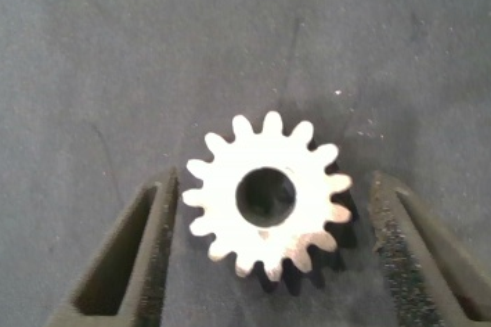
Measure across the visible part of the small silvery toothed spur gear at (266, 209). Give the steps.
True size: about 3.9 cm
Edge pixels: (266, 115), (266, 273)
Apparent size = 273 - 115 = 158 px
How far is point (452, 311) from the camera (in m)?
0.081
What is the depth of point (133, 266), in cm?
9.1
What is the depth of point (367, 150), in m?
0.132
